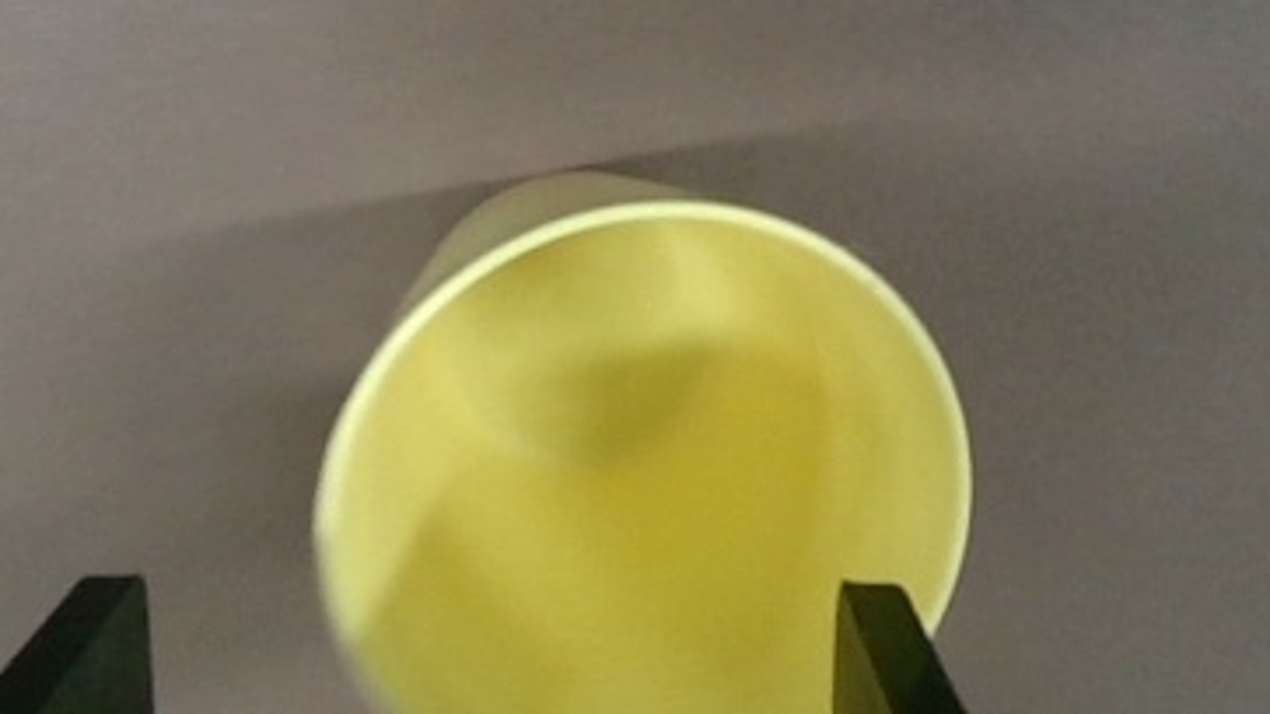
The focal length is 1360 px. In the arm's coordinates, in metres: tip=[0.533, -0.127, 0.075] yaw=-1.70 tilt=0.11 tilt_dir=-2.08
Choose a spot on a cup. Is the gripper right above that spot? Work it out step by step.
Cup: pixel (648, 502)
Going straight down, the gripper lands at: (489, 678)
Error right in the picture ≈ 0.028 m
Error up in the picture ≈ 0.000 m
Picture right, in the arm's axes = (cos(yaw), sin(yaw)) = (cos(-1.70), sin(-1.70)) = (-0.129, -0.992)
Picture up, in the arm's axes = (-sin(yaw), cos(yaw)) = (0.992, -0.129)
Move = error right · picture right + error up · picture up = 0.028 · (-0.129, -0.992) + 0.000 · (0.992, -0.129) = (-0.004, -0.028) m
New position = tip + move = (0.533, -0.127) + (-0.004, -0.028) = (0.529, -0.155) m
Distance to move = √((-0.004)² + (-0.028)²) = 0.028 m
Lined up (within 0.02 m)? 0.028 ≥ 0.02, so no
